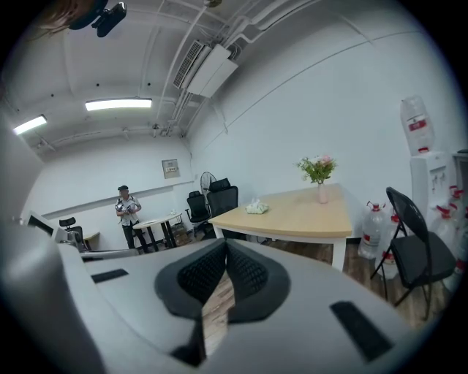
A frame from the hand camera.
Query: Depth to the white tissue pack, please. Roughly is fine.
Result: about 803 mm
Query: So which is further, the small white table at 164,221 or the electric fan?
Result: the electric fan
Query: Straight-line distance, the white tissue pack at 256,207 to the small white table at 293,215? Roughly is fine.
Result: about 287 mm
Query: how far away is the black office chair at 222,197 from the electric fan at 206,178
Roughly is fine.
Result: about 727 mm
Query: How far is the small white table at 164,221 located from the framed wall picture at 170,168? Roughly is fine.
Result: about 1839 mm
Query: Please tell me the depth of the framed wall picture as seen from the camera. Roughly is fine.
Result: about 2954 mm
